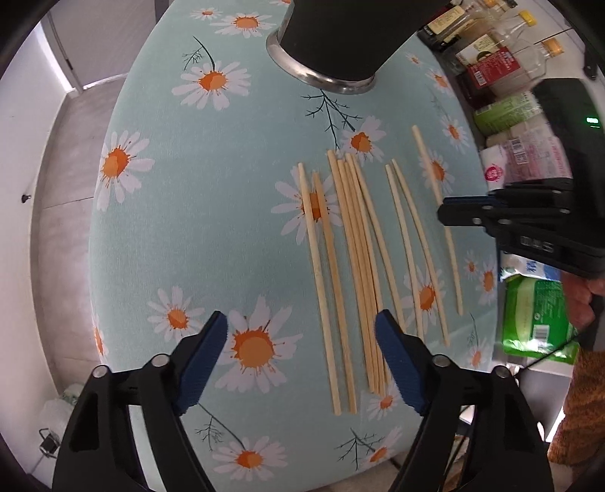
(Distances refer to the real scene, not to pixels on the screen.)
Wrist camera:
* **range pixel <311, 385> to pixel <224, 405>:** 6.5cm
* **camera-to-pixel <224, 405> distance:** 12.9cm
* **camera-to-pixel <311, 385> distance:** 15.1cm
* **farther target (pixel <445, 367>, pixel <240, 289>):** pixel <240, 289>
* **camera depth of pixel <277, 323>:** 14.7cm
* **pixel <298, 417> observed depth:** 14.6cm
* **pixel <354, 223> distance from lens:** 16.6cm
